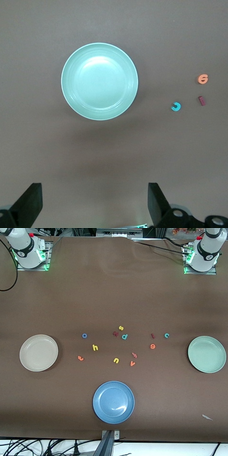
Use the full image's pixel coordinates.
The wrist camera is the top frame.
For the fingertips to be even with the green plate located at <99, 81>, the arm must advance 34 centimeters.
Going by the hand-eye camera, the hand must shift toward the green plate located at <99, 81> up.
